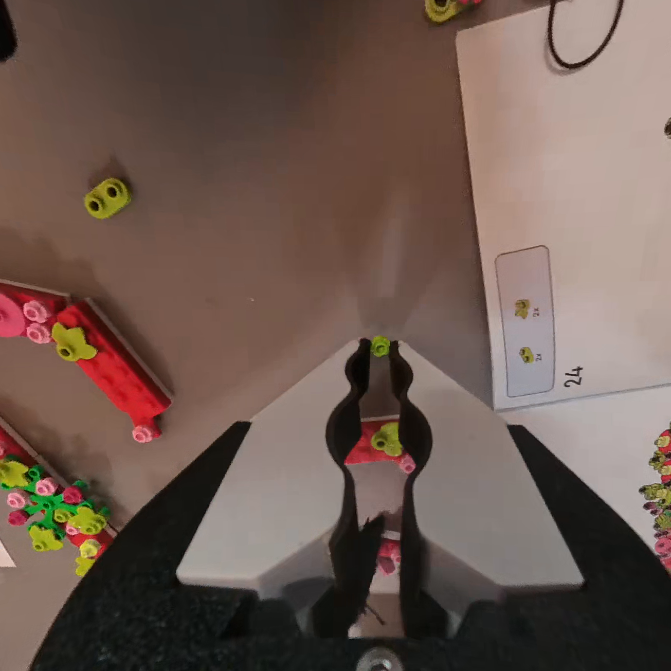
Query: Work out how much farther the loose lime plate at (107,198) lies from the camera than the open instruction booklet at (603,160) does. Tell me briefly.
Result: By about 0.9 inches.
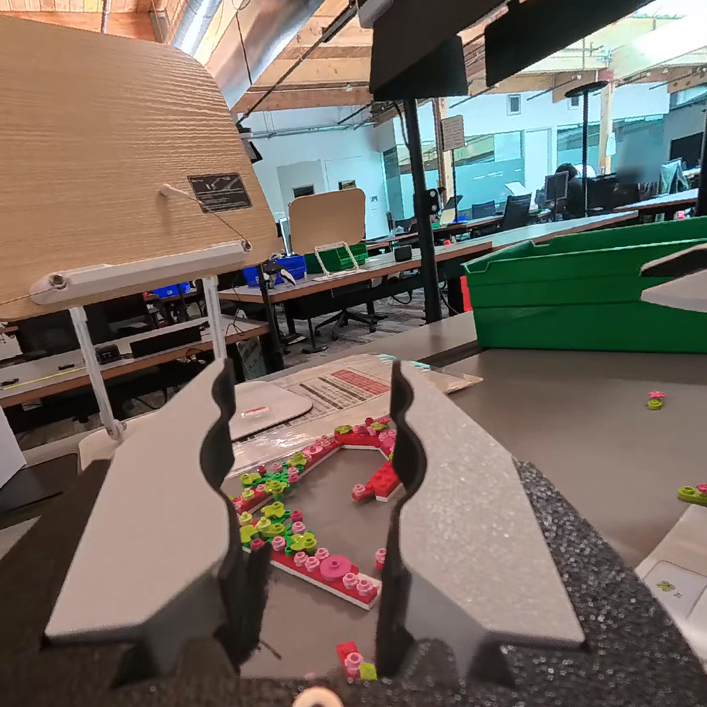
Query: Work out how much farther the angled red-pink-green lego strip at (299,532) lies from the camera than the point at (481,633) does. Tell me briefly.
Result: By about 6.9 inches.
